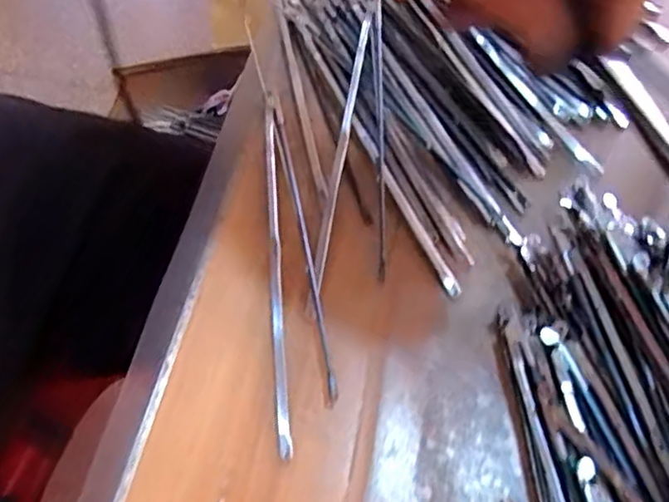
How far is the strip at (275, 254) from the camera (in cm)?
28.9
